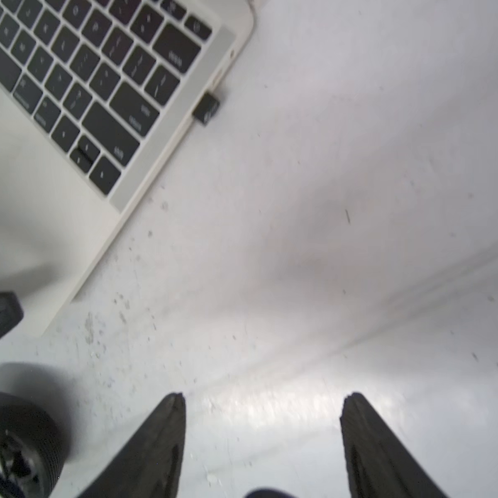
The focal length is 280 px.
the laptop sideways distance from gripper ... left by 16.8 cm
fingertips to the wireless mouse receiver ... 13.5 cm
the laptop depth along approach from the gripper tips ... 12.4 cm
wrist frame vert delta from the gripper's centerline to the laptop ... up by 4.2 cm
